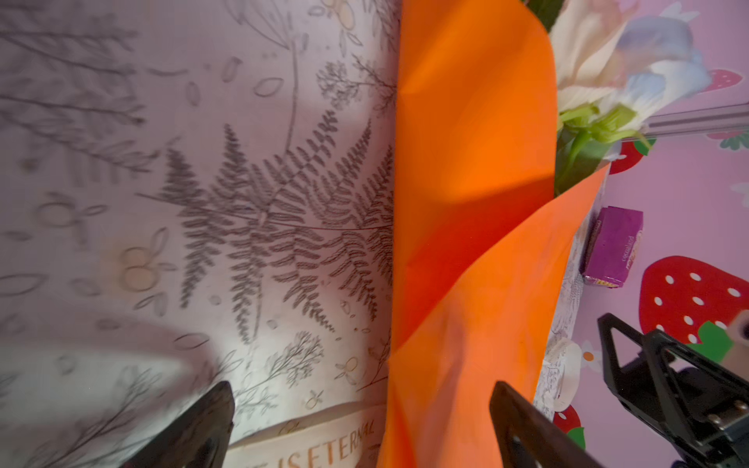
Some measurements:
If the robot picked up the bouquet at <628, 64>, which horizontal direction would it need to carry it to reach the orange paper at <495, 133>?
left
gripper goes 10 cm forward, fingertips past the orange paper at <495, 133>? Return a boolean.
true
